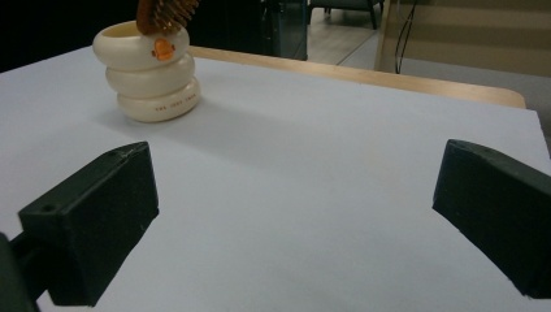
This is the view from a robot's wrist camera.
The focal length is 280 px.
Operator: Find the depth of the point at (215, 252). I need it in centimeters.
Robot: Approx. 19.7 cm
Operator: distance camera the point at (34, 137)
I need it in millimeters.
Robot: Approx. 333 mm
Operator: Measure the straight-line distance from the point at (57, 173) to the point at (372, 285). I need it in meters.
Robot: Approx. 0.300 m
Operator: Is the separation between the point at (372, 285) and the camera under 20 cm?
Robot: Yes
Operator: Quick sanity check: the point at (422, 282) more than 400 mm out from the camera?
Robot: No
